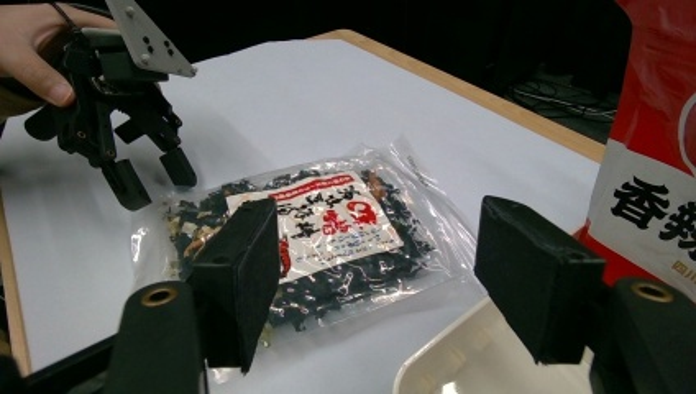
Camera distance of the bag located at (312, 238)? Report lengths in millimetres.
~277 mm
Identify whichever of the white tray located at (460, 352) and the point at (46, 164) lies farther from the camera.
the point at (46, 164)
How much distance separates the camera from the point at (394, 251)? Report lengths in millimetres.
~276 mm
